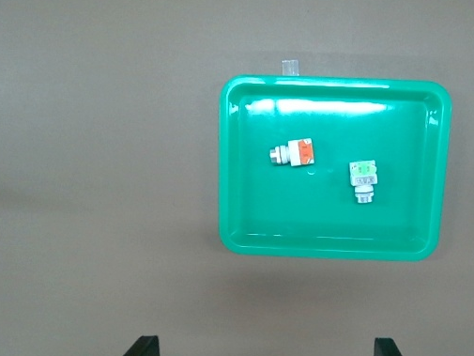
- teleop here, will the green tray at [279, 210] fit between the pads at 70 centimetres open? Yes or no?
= yes
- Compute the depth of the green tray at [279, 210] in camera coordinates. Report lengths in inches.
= 22.9
